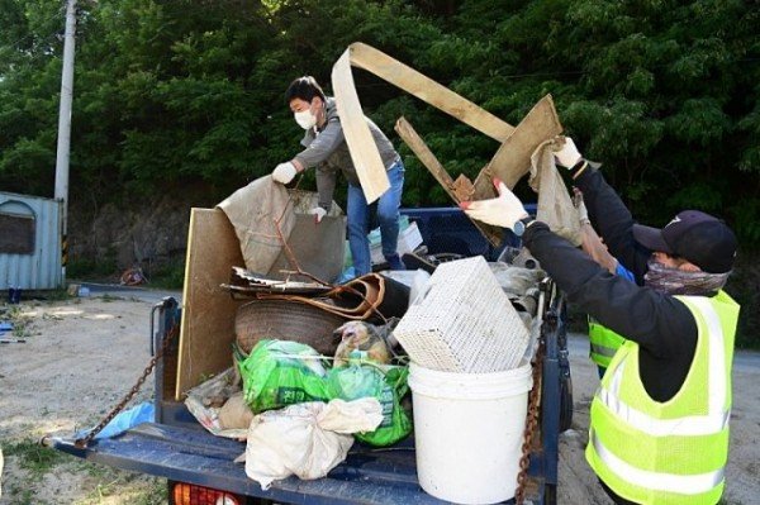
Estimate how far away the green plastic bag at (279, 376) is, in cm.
185.5
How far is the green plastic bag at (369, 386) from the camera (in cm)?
188.5
